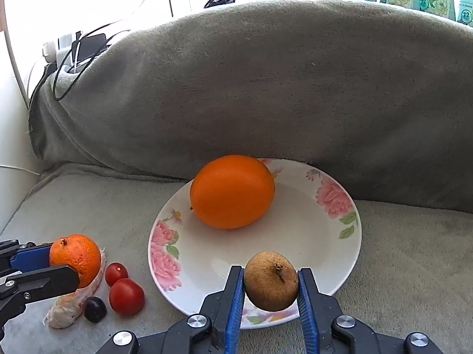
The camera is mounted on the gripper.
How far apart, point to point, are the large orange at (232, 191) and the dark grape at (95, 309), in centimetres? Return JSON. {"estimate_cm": 16.7}
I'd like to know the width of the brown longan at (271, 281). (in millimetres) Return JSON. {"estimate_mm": 26}
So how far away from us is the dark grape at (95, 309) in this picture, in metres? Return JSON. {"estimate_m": 0.170}
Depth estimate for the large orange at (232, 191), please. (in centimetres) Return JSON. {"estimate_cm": 19.8}
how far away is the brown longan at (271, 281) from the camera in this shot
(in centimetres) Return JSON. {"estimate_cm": 10.7}
